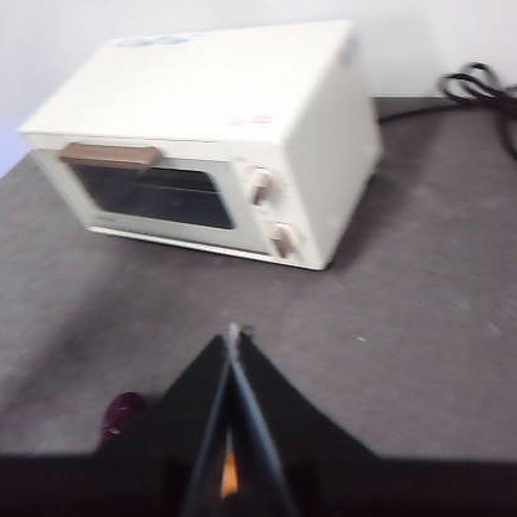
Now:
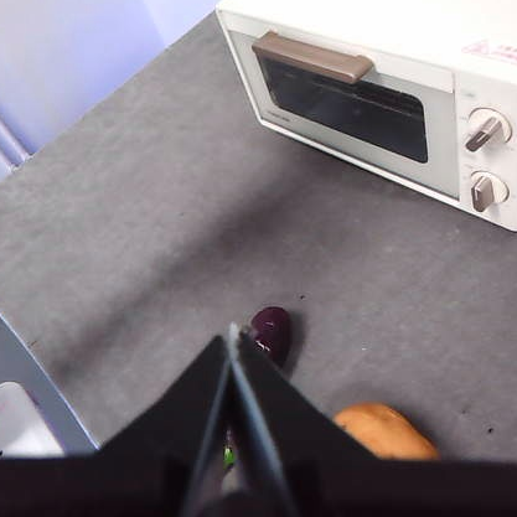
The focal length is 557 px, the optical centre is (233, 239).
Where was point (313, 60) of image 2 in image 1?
[111, 157]
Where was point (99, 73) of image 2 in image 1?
out of view
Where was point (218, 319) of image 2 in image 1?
[76, 423]
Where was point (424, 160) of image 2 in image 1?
[232, 226]
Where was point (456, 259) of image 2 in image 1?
[282, 306]
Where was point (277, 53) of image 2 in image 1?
[79, 158]
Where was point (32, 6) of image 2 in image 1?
out of view
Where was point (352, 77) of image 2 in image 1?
[144, 164]
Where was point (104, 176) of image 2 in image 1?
out of view
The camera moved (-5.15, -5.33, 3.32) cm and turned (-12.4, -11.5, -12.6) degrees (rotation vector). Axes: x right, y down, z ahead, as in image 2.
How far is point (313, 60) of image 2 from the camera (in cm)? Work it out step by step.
Match in image 1: (111, 157)
Lens distortion: small
With the camera's turn undone = (111, 157) rotated by (12.4, 11.5, 12.6) degrees = (256, 18)
Parallax in x = 256 − 313 = -57 px
Pixels from centre = 256 − 233 = 23 px
Depth = (focal length × move right − pixels from centre × move ahead) / parallax = (557 × (-5.15) − 23 × 3.32) / (-57) = (-2868.55 − 76.36) / (-57) = -2944.91 / (-57) = 51.7 cm
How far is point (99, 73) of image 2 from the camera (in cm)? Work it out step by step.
Match in image 1: out of view, so can't triangulate
Depth by eye ≈ 160.6 cm
